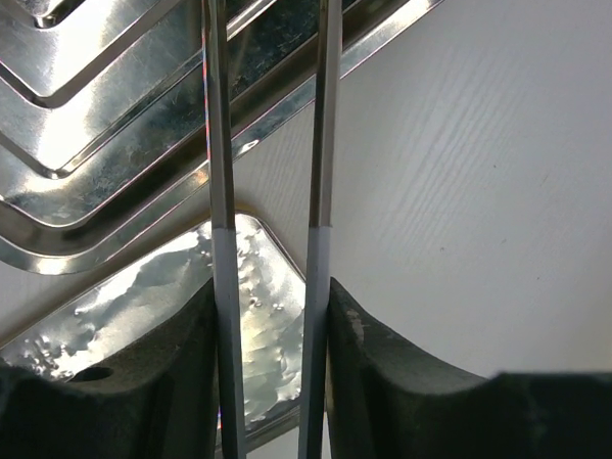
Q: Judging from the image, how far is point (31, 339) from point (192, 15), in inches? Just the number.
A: 7.5
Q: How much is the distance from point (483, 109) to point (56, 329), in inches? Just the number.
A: 10.1
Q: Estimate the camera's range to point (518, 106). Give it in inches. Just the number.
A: 9.3
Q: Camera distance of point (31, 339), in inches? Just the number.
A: 9.2
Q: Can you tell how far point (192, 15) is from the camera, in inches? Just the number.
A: 6.7
